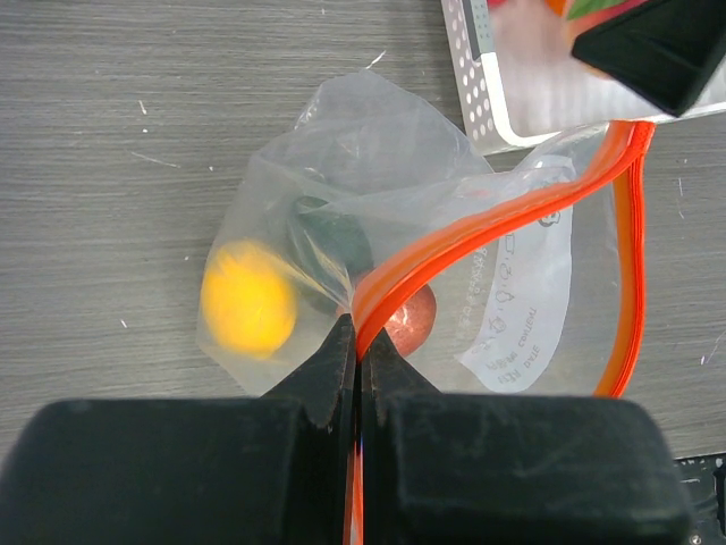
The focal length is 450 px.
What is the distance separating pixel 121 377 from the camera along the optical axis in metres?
0.343

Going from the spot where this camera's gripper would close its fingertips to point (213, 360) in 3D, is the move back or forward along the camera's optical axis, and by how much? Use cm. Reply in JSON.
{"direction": "forward", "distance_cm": 20.6}

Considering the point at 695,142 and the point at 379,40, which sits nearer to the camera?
the point at 379,40

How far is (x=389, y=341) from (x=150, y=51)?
333mm

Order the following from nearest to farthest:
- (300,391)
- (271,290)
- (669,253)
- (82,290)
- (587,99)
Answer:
(300,391), (271,290), (82,290), (587,99), (669,253)

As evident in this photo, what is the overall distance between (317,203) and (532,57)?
0.229 meters

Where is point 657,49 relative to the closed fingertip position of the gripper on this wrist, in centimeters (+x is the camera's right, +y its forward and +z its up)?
(15.8, 8.3, 13.6)

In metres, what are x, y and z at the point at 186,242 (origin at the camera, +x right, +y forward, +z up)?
(-0.138, 0.347, 0.025)

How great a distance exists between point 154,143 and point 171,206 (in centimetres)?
4.9

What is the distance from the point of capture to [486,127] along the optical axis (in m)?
0.332

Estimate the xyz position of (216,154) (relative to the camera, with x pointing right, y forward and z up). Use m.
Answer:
(-0.115, 0.348, 0.094)

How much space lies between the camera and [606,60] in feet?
0.837

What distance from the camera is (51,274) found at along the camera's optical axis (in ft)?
1.088

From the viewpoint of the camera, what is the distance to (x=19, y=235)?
0.327m

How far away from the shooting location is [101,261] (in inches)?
13.28

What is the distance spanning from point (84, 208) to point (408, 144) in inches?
10.17

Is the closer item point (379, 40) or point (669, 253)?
point (379, 40)

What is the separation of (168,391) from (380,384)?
0.313 m

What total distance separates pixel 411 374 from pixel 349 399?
0.051 feet

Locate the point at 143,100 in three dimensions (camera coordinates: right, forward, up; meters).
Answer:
(-0.168, 0.337, 0.133)

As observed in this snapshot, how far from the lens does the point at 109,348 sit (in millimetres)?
341

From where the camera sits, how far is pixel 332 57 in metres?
0.359

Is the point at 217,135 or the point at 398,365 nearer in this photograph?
the point at 398,365

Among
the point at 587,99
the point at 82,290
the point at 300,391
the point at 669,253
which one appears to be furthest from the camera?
the point at 669,253

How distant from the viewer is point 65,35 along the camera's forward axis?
1.069ft

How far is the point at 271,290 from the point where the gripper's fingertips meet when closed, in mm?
172

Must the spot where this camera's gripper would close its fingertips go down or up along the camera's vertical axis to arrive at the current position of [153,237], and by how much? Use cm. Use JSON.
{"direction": "up", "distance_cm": 4.5}
